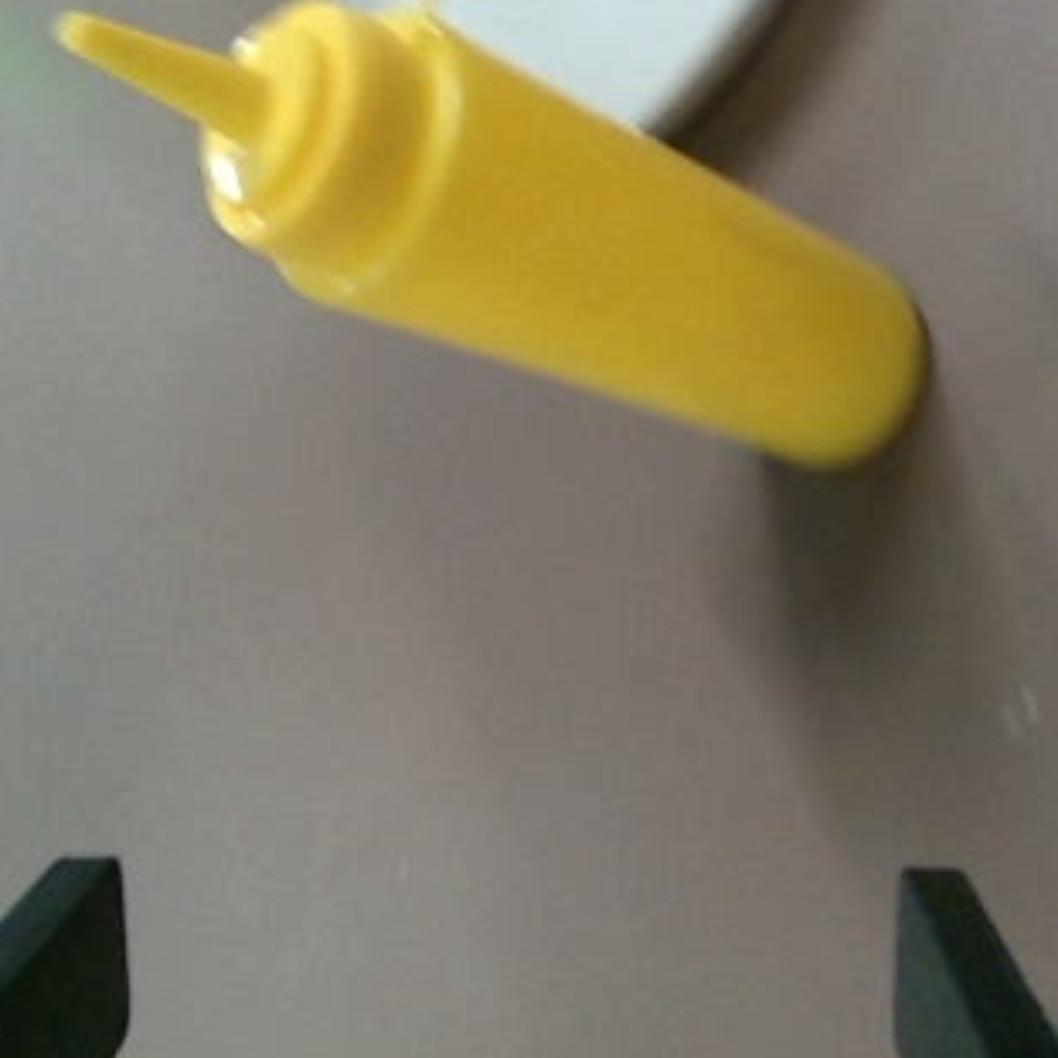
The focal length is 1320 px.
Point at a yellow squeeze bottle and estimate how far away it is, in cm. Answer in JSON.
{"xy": [423, 188], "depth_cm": 18.7}
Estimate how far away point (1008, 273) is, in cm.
27.5
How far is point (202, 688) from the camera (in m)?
0.444
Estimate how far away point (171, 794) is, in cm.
44.4
